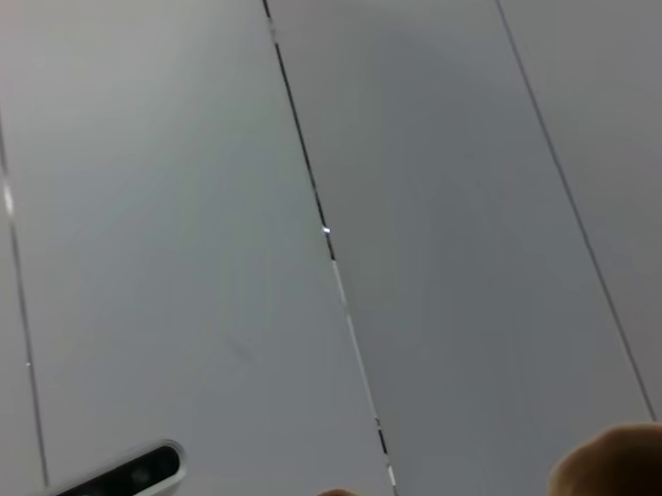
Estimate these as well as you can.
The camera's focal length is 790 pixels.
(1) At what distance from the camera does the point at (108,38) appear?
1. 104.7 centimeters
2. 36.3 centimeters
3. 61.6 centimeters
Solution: 1. 104.7 centimeters
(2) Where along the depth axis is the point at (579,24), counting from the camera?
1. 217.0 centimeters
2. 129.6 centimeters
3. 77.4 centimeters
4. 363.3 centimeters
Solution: 3. 77.4 centimeters
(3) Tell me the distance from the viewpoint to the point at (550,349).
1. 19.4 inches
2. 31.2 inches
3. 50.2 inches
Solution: 2. 31.2 inches
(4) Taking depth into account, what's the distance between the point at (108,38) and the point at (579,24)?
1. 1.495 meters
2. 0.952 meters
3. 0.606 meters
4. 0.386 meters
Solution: 3. 0.606 meters
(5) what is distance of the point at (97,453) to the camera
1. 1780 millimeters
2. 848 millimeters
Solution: 2. 848 millimeters
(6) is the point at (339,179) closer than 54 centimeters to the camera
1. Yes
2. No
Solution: 2. No
